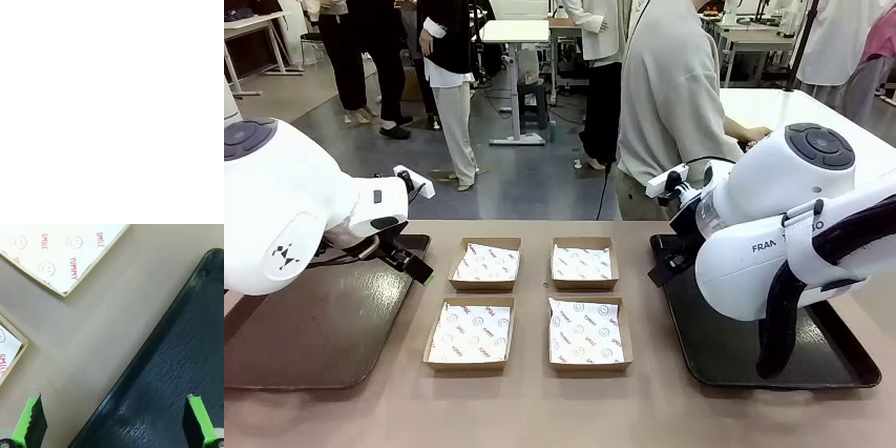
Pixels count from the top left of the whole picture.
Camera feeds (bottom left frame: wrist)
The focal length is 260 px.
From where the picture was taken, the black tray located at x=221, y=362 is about 265 mm away.
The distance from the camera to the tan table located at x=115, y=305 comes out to 261 mm.
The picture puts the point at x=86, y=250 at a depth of 257 mm.
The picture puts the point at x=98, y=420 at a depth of 229 mm.
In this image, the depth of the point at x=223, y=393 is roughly 260 mm.
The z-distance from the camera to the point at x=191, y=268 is 281 mm.
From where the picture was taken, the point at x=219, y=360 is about 265 mm away.
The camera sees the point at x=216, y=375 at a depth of 262 mm.
